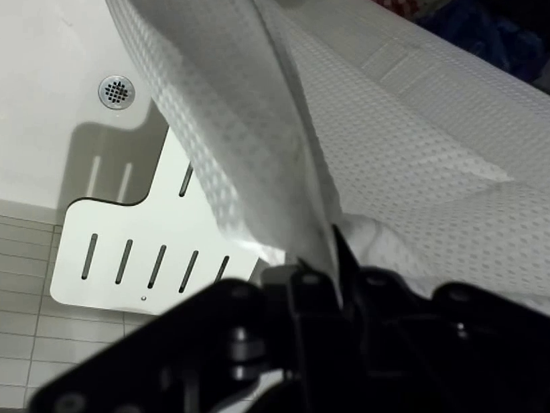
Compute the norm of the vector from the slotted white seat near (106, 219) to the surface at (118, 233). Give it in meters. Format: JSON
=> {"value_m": 0.05}
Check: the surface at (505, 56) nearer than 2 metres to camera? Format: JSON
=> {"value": true}
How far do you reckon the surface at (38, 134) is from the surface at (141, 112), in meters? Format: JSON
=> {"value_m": 0.33}
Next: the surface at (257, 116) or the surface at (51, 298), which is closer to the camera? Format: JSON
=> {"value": "surface at (257, 116)"}
